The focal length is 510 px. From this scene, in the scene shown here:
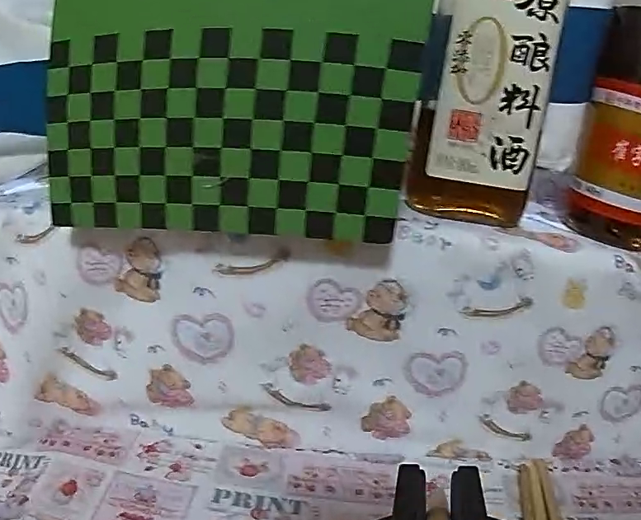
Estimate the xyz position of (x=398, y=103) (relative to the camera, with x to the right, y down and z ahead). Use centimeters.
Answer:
(3.0, -6.6, 20.4)

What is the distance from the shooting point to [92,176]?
0.22 metres

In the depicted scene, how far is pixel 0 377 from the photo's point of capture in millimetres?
282

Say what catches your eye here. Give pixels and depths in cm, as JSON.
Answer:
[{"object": "green checkered board", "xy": [235, 96], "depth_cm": 20.6}]

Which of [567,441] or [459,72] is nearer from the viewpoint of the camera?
[459,72]

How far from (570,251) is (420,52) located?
13.6cm

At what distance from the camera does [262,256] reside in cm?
25.3

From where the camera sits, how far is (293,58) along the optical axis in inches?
7.82

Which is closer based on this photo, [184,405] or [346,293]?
[346,293]

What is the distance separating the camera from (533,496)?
0.26 m

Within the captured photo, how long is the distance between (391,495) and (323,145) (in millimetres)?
192

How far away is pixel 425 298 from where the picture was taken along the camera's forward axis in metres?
0.26

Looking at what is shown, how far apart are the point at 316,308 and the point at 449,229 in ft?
0.26

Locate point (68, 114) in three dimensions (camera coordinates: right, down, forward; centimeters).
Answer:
(-12.0, -7.2, 21.1)

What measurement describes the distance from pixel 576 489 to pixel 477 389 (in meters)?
0.10

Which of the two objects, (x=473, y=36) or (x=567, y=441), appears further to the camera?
(x=567, y=441)

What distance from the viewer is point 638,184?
0.25m

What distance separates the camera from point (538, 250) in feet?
0.81
